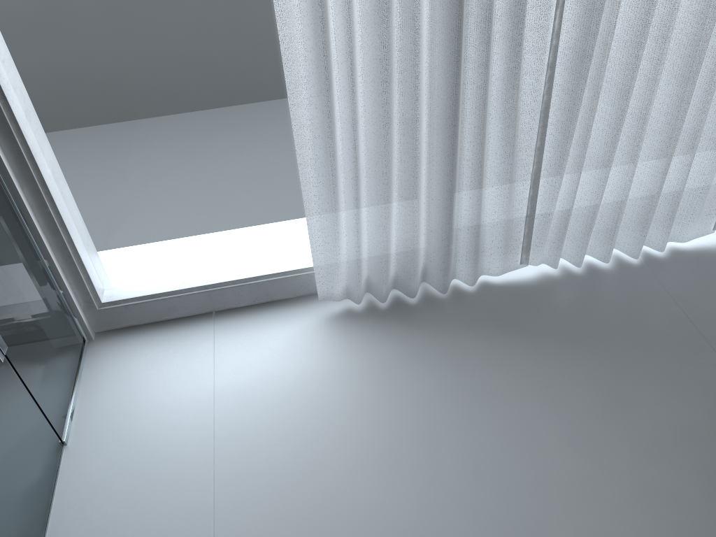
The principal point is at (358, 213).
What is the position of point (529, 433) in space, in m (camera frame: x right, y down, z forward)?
(0.40, 0.52, 1.45)

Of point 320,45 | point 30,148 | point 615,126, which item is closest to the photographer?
point 320,45

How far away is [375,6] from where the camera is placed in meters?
1.26

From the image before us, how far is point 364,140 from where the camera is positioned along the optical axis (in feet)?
4.95

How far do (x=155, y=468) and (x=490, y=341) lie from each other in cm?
90

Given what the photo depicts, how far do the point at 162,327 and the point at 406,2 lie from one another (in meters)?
1.13

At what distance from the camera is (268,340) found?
1.72m

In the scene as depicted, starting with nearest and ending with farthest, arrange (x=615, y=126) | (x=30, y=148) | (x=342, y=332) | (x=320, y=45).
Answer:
(x=320, y=45) → (x=30, y=148) → (x=615, y=126) → (x=342, y=332)

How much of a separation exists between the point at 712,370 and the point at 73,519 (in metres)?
1.56

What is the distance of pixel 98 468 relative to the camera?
1.45m

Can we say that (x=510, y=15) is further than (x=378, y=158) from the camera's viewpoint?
No

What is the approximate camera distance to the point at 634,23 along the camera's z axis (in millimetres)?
1400

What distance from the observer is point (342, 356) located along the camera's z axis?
65.4 inches

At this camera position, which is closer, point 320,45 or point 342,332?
point 320,45

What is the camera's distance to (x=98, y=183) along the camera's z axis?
1550 mm

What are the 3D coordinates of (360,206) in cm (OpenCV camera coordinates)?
(1, -2, 158)

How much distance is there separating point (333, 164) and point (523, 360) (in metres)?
0.72

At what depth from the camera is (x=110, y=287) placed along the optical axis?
176 cm

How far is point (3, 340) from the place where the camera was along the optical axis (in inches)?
50.6

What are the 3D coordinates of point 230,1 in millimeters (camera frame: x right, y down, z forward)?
(-276, -458, 1338)

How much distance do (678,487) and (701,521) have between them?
0.08 meters

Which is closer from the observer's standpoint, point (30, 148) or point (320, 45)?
point (320, 45)

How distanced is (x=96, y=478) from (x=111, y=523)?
0.41ft
